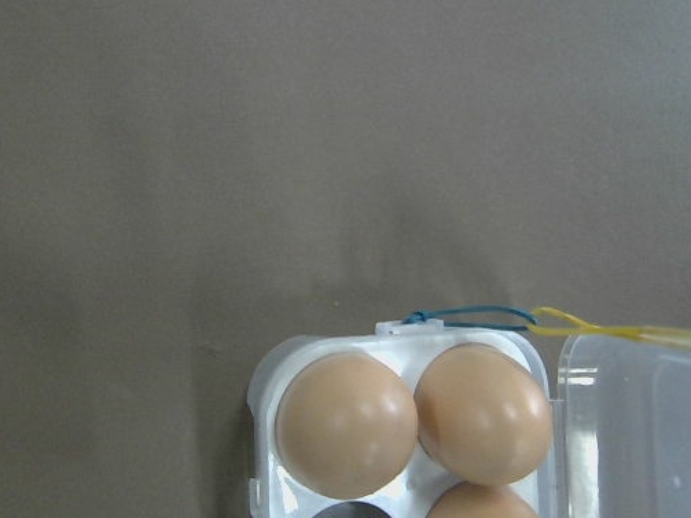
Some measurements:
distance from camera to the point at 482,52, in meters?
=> About 0.264 meters.
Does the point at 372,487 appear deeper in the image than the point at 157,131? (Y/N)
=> N.
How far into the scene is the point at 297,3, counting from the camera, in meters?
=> About 0.239 meters.
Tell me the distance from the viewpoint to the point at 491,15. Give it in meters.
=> About 0.266 meters.
